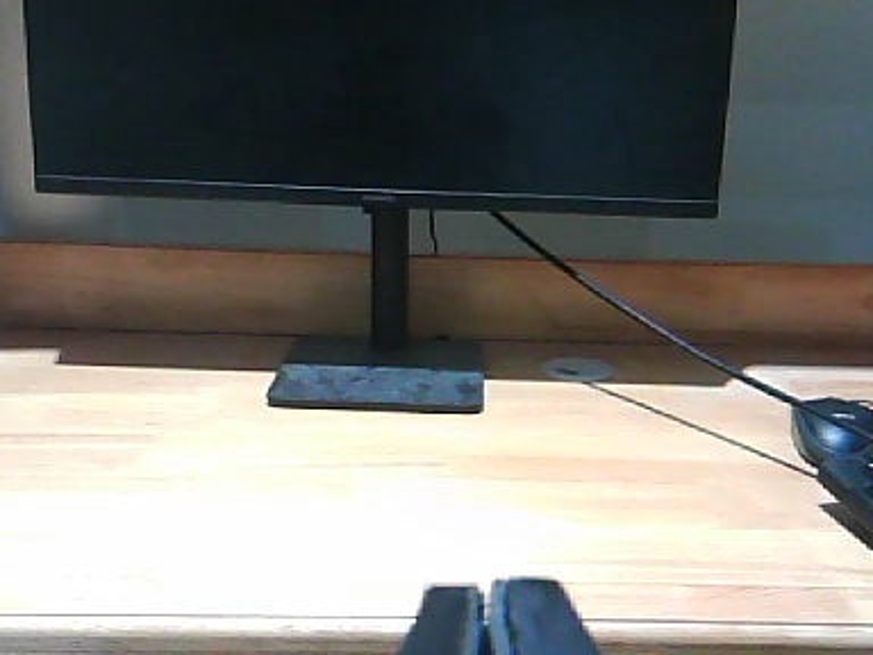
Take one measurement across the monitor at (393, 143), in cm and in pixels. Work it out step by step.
True span ≈ 54.1 cm
Edge pixels: (32, 143), (724, 143)
Span in the image = 724 - 32 = 692 px
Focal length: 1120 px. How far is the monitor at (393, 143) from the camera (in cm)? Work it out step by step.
Depth = focal length · true span / span in the image = 1120 · 54.1 / 692 = 87.6 cm
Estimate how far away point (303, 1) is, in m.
0.853
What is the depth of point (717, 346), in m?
1.110
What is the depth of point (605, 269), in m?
1.090
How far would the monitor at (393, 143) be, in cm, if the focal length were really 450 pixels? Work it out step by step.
Depth = focal length · true span / span in the image = 450 · 54.1 / 692 = 35.2 cm
